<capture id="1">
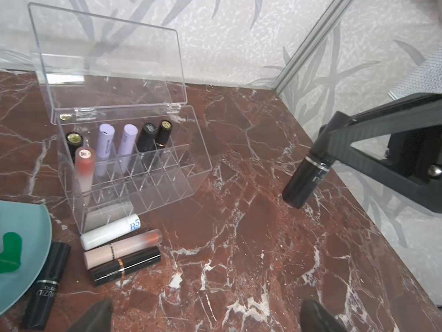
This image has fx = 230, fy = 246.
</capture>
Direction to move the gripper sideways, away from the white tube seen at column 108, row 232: right.
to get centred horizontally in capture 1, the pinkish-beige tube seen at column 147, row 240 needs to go right.
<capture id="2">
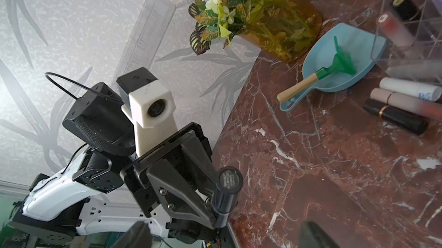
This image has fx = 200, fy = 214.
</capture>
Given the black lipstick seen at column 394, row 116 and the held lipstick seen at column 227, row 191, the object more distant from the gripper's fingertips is the black lipstick.
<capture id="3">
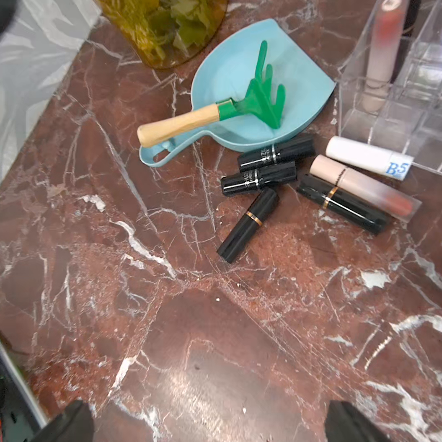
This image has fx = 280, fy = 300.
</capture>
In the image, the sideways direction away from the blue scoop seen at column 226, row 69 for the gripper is left.
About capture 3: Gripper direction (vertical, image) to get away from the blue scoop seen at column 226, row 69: down.
